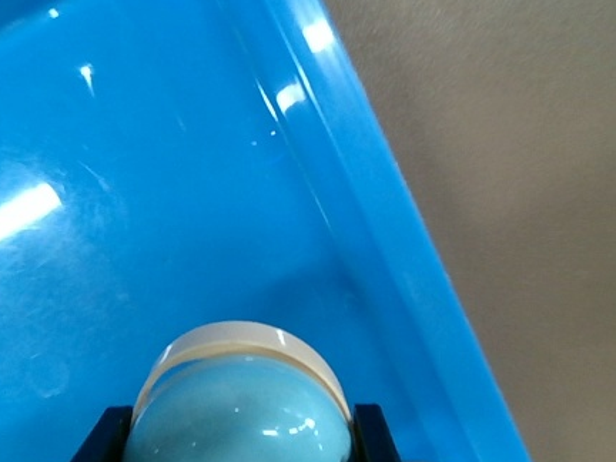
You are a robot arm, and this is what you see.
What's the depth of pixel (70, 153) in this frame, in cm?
~17.6 cm

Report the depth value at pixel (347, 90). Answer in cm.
~14.7 cm

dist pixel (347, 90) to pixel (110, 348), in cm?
~11.8 cm

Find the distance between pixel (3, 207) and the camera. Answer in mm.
~178 mm

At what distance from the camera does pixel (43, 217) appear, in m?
~0.179 m

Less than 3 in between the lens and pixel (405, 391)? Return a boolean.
false

